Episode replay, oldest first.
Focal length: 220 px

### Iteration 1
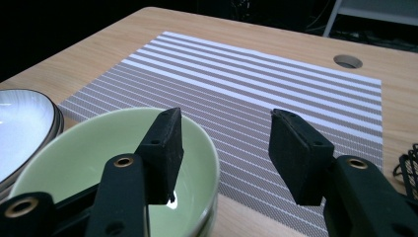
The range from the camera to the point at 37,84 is 37.8 cm.
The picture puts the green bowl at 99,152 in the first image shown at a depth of 20.2 cm.

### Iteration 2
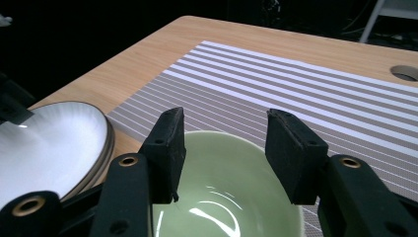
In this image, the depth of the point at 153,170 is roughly 7.6 cm.
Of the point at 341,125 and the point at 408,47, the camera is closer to the point at 341,125.
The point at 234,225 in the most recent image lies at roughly 19.0 cm from the camera.
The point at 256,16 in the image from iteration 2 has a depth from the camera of 147.2 cm.
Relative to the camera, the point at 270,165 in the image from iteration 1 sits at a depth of 25.3 cm.
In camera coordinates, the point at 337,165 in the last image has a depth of 6.7 cm.
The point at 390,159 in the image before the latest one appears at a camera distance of 25.4 cm.
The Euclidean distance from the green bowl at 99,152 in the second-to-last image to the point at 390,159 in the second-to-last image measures 32.5 cm.
